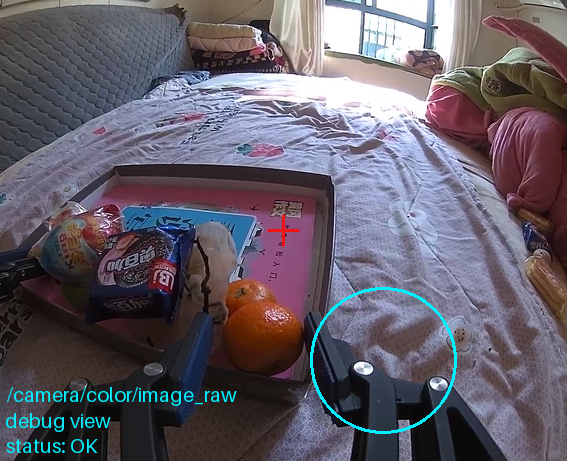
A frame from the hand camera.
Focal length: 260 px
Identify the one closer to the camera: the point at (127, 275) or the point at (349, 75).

the point at (127, 275)

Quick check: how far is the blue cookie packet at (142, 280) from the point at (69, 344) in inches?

4.0 in

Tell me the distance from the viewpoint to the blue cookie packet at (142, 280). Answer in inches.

4.7 in

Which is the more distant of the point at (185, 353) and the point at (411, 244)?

the point at (411, 244)

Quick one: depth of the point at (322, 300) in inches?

5.9 in

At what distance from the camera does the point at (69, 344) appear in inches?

5.1 in

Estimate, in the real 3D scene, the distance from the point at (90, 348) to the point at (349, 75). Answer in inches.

112.7 in

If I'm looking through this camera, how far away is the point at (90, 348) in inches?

5.2 in

